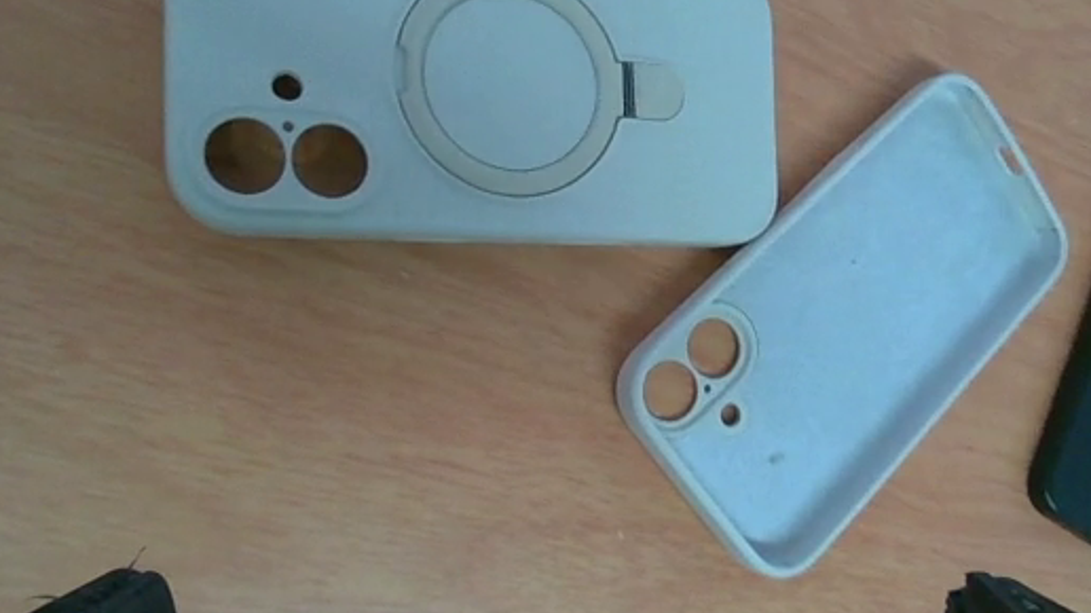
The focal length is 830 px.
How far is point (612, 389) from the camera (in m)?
0.215
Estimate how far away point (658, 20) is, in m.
0.211
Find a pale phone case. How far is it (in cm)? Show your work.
Position in the image: (385, 77)
Edge pixels: (167, 60), (773, 76)
Span in pixels = sqrt((773 - 167)^2 + (76 - 60)^2) = 606 px
Physical span ≈ 14.9 cm
Depth = focal length * physical span / span in pixels = 830 * 14.9 / 606 = 20.4 cm
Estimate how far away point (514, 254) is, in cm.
20.7
